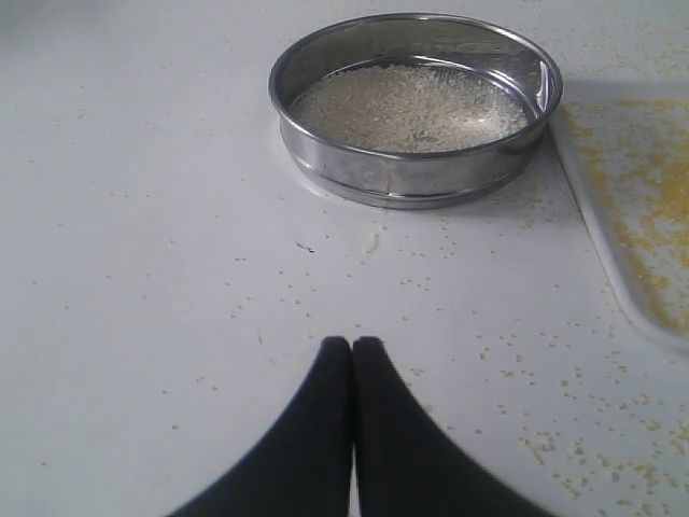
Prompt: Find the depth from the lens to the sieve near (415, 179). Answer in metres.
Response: Approx. 0.33 m.

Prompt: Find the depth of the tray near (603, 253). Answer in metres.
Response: Approx. 0.32 m.

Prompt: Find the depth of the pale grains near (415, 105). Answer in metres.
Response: Approx. 0.43 m.

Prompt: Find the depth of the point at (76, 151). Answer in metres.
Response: Approx. 0.42 m.

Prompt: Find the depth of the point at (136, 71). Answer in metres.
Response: Approx. 0.51 m.

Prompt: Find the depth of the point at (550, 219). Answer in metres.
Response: Approx. 0.35 m.

